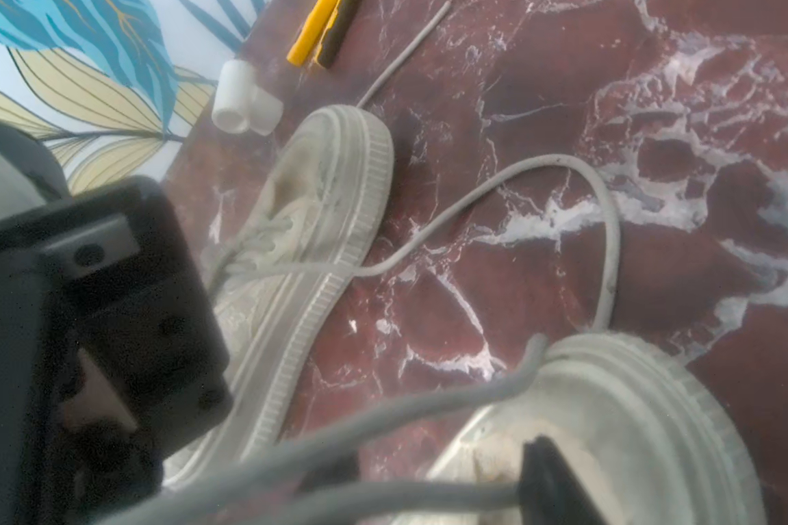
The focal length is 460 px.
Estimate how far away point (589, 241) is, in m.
0.21
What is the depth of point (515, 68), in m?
0.28
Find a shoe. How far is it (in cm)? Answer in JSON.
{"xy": [645, 437], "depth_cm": 12.6}
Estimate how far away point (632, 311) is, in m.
0.19
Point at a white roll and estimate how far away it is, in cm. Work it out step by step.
Pixel: (244, 109)
Edge pixels: (242, 132), (255, 73)
Size in the image = sqrt((255 - 242)**2 + (132 - 73)**2) = 60 px
True size ~ 5.5 cm
Distance = focal length * true size / size in the image = 460 * 5.5 / 60 = 42.2 cm
